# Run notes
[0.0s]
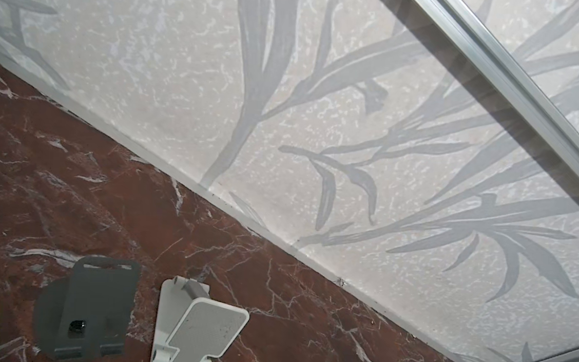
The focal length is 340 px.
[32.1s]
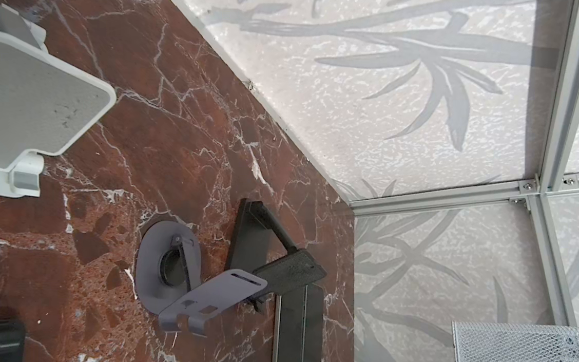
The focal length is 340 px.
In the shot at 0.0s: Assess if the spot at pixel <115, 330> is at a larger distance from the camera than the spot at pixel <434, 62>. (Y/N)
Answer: N
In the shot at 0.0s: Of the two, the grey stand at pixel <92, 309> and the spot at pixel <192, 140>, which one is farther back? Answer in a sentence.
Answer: Between the spot at pixel <192, 140> and the grey stand at pixel <92, 309>, the one that lies farther from the camera is the spot at pixel <192, 140>.
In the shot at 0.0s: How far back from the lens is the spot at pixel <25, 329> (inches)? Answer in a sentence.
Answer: The estimated depth of the spot at pixel <25, 329> from the camera is 11.4 inches.
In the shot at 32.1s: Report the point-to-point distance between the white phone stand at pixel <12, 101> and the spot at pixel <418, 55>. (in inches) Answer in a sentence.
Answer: The segment joining the white phone stand at pixel <12, 101> and the spot at pixel <418, 55> has a length of 18.9 inches.
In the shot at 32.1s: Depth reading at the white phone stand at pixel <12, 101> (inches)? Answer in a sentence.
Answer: The camera is separated from the white phone stand at pixel <12, 101> by 6.3 inches.
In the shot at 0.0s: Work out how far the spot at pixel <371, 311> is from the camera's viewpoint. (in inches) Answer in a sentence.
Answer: Relative to the camera, the spot at pixel <371, 311> sits at a depth of 26.0 inches.
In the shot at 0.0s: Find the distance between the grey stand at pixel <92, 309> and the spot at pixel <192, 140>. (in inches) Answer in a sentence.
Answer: As the crow flies, the grey stand at pixel <92, 309> to the spot at pixel <192, 140> is 11.8 inches.
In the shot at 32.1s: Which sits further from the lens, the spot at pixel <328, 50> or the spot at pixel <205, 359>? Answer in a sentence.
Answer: Of the spot at pixel <205, 359> and the spot at pixel <328, 50>, the camera is farther from the spot at pixel <328, 50>.
